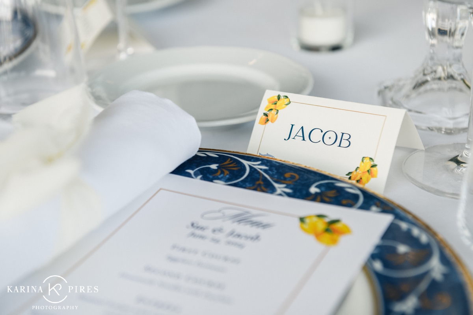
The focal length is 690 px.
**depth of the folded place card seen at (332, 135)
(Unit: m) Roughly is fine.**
approx. 0.42 metres

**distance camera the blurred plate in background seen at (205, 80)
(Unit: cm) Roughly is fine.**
approx. 57 centimetres

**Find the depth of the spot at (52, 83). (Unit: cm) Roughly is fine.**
approx. 58 centimetres

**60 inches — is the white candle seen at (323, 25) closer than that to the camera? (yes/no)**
yes

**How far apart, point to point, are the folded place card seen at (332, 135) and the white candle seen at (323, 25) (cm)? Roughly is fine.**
approx. 25 centimetres

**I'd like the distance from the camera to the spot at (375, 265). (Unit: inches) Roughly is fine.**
approx. 13 inches

